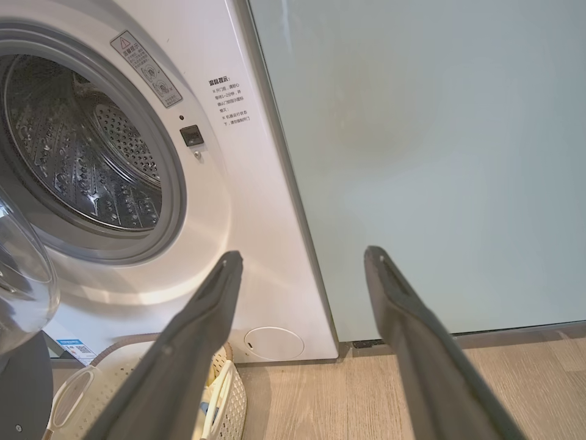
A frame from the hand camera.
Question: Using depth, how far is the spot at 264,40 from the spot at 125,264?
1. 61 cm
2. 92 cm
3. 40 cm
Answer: 3

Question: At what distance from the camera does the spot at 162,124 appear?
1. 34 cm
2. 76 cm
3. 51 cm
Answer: 1

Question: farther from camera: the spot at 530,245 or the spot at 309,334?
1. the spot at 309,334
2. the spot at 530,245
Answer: 1

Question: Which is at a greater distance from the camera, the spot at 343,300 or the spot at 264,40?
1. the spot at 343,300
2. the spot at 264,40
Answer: 1

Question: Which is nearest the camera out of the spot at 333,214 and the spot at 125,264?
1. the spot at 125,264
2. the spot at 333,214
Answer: 2

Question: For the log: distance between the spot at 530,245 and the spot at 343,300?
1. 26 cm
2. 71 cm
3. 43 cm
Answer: 1

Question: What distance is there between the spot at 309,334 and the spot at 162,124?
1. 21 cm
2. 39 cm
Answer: 2

